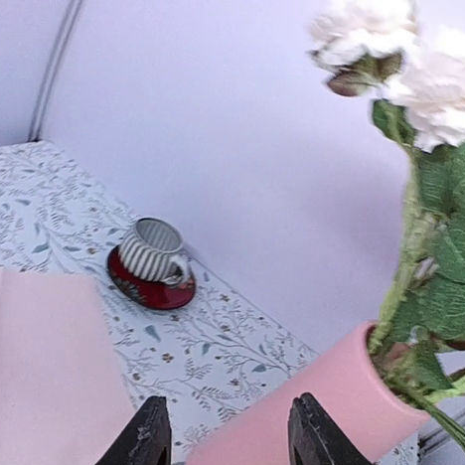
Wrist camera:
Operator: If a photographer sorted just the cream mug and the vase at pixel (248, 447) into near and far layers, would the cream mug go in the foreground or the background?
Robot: The background
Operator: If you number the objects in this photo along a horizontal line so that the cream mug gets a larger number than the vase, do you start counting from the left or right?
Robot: Right
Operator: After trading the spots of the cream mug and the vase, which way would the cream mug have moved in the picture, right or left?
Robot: Right
